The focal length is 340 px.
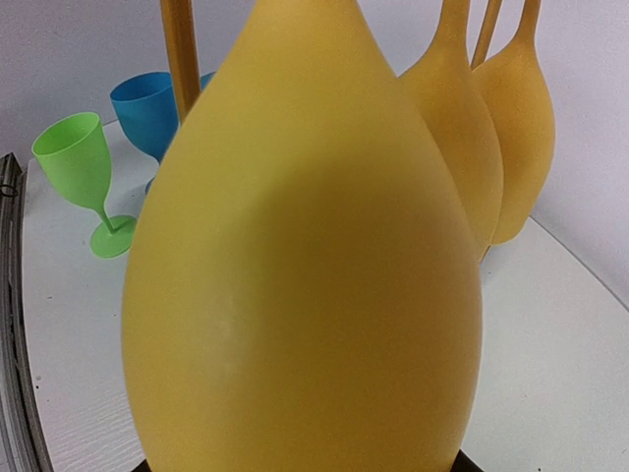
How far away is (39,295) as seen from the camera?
338 millimetres

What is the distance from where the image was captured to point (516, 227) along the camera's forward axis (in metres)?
0.183

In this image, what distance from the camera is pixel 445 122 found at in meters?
0.102

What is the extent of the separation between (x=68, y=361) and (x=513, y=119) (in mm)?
440

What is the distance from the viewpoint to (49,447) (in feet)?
0.733

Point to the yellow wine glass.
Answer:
[305,274]

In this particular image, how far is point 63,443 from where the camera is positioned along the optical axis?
23.0cm

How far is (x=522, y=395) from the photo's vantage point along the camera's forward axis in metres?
0.280

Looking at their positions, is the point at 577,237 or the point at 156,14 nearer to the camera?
the point at 577,237

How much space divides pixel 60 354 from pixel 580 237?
2.381 feet

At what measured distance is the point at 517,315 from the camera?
1.130 ft

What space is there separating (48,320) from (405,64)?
0.704m

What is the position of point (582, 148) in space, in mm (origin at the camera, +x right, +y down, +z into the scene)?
(391, -125, 360)

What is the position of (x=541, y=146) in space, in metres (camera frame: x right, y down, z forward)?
(0.124, -0.048, 0.147)

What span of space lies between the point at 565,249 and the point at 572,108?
0.225 m

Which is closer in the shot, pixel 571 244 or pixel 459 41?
pixel 459 41

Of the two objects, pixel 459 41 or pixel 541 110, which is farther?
pixel 541 110

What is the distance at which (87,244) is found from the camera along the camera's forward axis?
396mm
